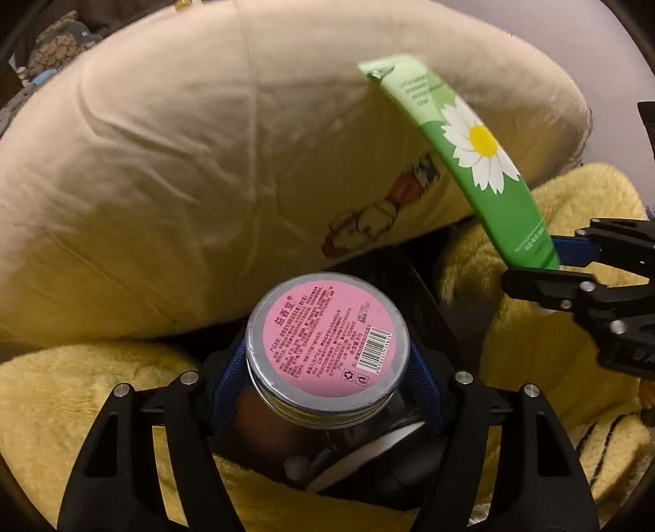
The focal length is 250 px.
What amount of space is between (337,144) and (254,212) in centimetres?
6.0

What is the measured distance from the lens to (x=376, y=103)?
116 mm

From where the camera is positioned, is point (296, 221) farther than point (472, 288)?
No

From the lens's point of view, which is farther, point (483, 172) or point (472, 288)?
point (472, 288)

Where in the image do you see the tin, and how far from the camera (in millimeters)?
[327,341], 91 millimeters

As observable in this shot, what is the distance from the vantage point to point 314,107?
10.6 centimetres

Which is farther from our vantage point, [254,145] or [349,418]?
[254,145]

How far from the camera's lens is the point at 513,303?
0.668ft

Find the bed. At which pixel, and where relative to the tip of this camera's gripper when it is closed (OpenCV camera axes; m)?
(172, 172), offset (-0.073, -0.078, -0.034)

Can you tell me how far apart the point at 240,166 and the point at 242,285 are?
0.365 feet

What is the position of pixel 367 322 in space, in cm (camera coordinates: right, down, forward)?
(1.6, 2.3, 9.8)

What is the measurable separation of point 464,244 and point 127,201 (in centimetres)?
38.0

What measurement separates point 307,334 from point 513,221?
4.32 inches

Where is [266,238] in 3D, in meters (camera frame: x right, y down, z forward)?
(-0.041, -0.017, 0.163)

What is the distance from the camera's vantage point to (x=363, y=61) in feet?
0.32

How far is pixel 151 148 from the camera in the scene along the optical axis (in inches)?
3.32

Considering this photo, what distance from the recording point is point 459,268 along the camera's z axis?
13.40 inches

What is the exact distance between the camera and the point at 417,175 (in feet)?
0.60

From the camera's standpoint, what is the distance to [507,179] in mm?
96
